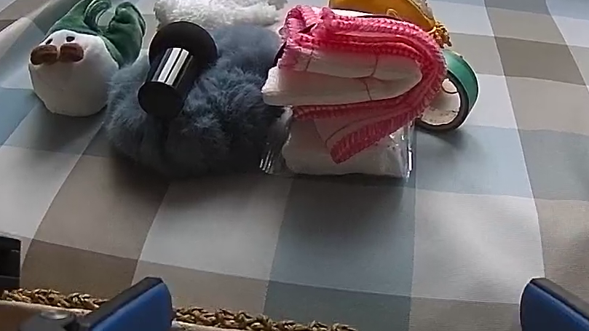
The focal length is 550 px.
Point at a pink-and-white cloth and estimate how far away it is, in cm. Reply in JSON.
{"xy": [359, 76], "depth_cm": 23.9}
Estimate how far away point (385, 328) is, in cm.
22.1
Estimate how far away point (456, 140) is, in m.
0.306
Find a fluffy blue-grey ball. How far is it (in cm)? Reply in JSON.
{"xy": [221, 128], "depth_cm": 25.7}
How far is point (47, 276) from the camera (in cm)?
22.6
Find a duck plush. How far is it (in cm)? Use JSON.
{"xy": [88, 43], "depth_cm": 28.4}
